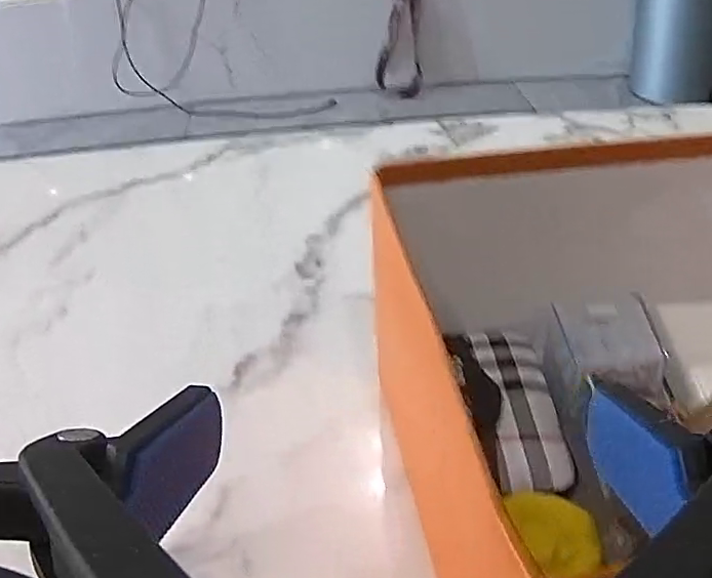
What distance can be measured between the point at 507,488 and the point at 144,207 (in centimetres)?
35.6

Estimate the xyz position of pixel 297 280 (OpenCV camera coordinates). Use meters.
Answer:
(-0.035, -0.005, 0.460)

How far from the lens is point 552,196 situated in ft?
1.124

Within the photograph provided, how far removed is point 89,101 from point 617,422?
180.8 centimetres

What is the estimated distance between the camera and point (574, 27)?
1.753 metres

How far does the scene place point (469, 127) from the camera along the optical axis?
63.2 cm

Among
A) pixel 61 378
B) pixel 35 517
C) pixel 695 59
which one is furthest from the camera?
pixel 695 59

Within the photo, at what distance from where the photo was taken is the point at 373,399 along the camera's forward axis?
37.5 centimetres

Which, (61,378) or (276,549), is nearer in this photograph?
(276,549)

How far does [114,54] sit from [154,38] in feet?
0.346

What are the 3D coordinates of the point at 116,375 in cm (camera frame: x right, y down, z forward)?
(-12.8, 4.8, 39.5)

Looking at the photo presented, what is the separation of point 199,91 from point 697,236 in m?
1.546

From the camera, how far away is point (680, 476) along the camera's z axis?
99 millimetres

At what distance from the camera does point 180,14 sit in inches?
64.61

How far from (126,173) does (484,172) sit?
0.357m

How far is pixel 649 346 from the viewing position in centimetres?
32.3

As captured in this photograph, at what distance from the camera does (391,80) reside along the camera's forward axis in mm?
1785

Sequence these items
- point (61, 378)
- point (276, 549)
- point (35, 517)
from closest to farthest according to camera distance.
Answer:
point (35, 517)
point (276, 549)
point (61, 378)

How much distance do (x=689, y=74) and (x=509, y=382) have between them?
61.14 inches

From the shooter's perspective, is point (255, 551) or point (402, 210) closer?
point (255, 551)

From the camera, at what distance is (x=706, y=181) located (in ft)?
1.155

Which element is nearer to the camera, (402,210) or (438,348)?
(438,348)

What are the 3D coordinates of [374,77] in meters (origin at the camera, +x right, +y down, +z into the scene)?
(0.043, -0.505, 1.783)
